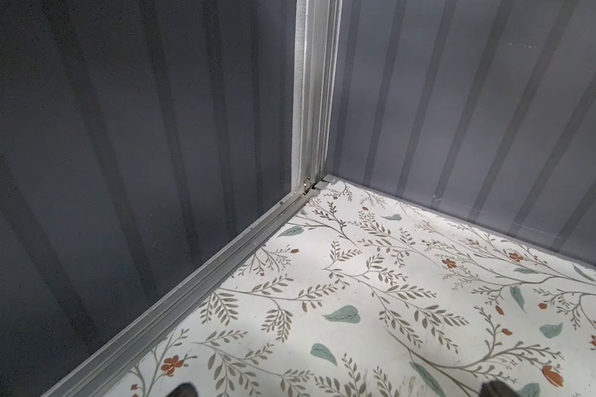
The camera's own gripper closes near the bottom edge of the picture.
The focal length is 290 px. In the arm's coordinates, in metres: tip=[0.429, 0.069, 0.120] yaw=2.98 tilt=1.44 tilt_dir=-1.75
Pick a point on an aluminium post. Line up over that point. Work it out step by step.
Aluminium post: pixel (314, 86)
Where the gripper would land: below the picture
Gap right in the picture: about -0.032 m
Gap up in the picture: about 0.383 m
Picture right, in the arm's axes = (cos(yaw), sin(yaw)) = (cos(2.98), sin(2.98)) = (-0.987, 0.161)
Picture up, in the arm's axes = (-sin(yaw), cos(yaw)) = (-0.161, -0.987)
Move = gap right * picture right + gap up * picture up = -0.032 * (-0.987, 0.161) + 0.383 * (-0.161, -0.987) = (-0.030, -0.383) m
Goal = tip + move = (0.429, 0.069) + (-0.030, -0.383) = (0.399, -0.314) m
Length of the move = sqrt((-0.030)^2 + (-0.383)^2) = 0.384 m
Already lined up (within 0.02 m)? 0.384 >= 0.02, so no
